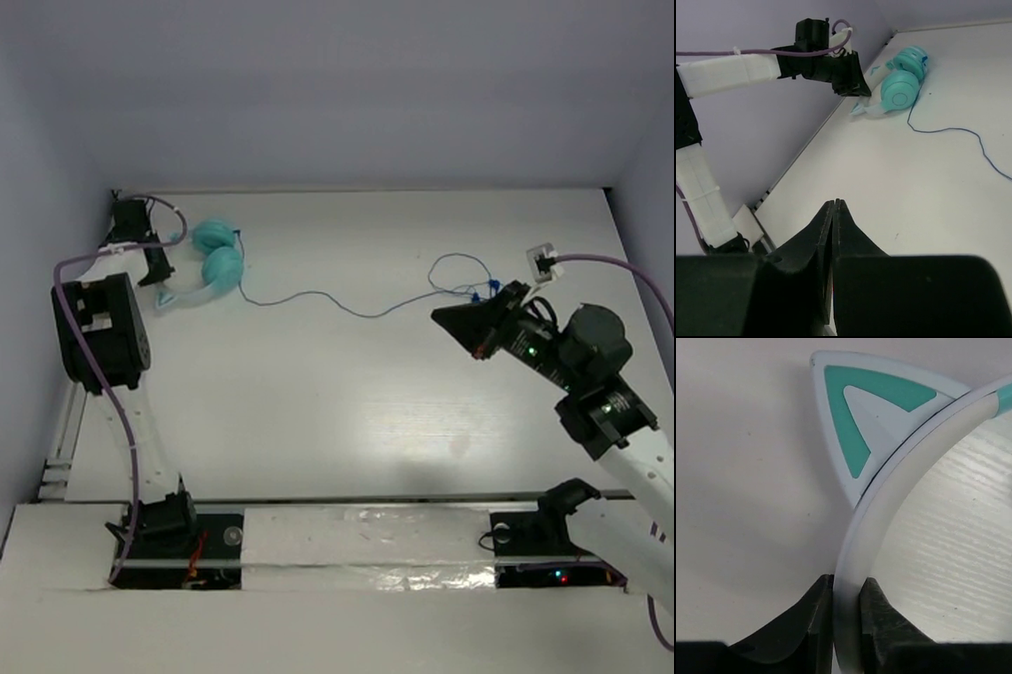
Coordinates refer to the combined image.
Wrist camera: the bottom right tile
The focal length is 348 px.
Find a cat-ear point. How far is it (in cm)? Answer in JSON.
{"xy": [859, 407], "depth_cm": 12.0}
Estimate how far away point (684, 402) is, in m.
0.138
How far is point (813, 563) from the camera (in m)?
0.153
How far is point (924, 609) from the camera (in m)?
0.157
